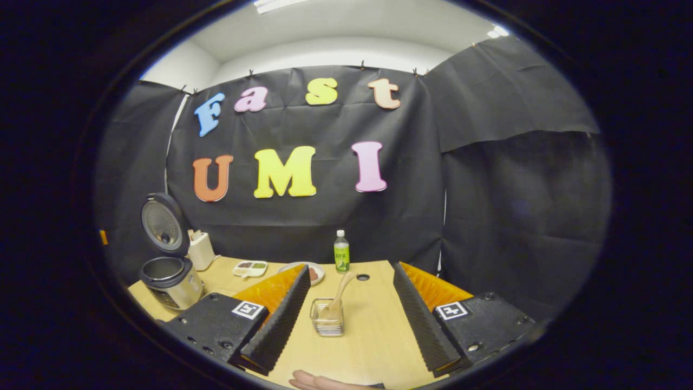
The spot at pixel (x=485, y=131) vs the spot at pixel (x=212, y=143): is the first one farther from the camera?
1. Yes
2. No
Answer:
2
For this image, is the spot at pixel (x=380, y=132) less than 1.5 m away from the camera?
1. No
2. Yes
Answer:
2
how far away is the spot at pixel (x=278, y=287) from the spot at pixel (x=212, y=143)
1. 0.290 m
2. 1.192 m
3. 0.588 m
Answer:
2
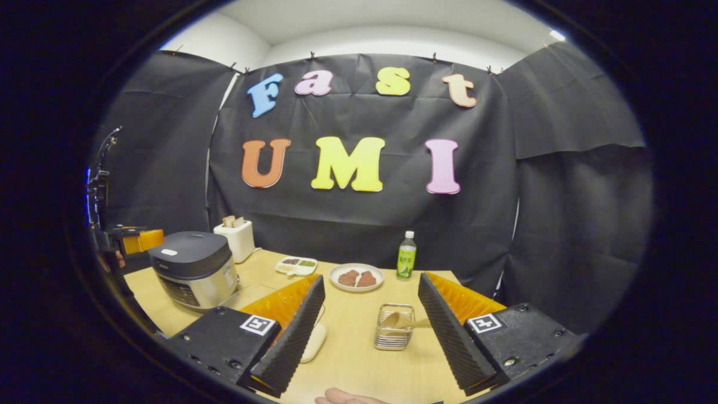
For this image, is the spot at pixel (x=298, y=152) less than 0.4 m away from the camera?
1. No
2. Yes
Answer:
1
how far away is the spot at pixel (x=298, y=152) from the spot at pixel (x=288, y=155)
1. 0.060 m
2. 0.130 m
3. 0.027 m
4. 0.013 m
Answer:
1
